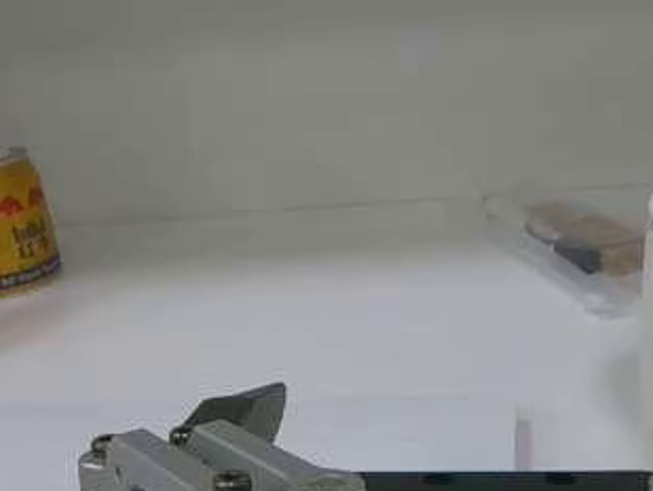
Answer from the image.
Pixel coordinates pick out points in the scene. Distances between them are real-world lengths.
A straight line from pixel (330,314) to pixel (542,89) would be 25.3 cm long.
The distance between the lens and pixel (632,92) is 59.7 cm.
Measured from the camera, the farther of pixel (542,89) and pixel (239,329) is pixel (542,89).
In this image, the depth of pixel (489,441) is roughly 32.7 cm.
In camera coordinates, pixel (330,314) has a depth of 49.4 cm.
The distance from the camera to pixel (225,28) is 64.6 cm.
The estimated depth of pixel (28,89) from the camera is 70.0 cm.
